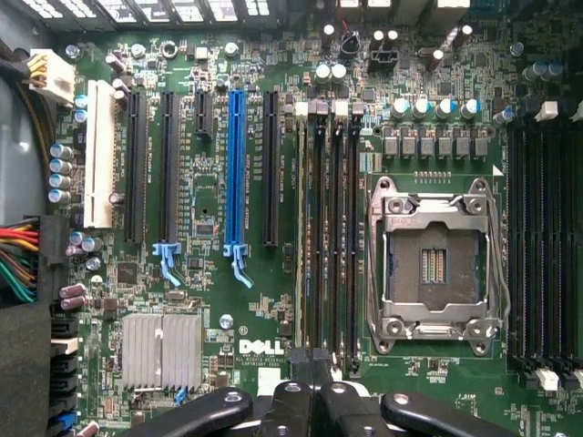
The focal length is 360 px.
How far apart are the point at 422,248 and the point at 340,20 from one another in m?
0.144

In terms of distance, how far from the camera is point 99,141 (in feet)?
0.689

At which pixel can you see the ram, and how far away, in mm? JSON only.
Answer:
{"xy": [300, 228], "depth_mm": 213}

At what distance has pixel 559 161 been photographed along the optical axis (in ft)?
0.680

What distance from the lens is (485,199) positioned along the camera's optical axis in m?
0.206

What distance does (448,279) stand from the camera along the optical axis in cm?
20.8

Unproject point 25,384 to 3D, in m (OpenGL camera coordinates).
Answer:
(-0.132, -0.081, -0.176)

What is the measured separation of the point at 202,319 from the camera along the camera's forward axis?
0.215 metres

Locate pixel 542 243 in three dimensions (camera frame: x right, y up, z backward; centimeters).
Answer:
(14.7, -1.2, -20.8)

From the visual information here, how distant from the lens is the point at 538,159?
20.7 centimetres

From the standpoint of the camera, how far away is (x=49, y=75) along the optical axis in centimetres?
20.0

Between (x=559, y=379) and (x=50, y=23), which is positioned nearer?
(x=559, y=379)

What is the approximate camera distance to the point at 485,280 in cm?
20.8

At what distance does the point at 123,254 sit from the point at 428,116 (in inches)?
7.98

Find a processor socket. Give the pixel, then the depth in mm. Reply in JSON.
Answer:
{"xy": [436, 259], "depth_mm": 209}
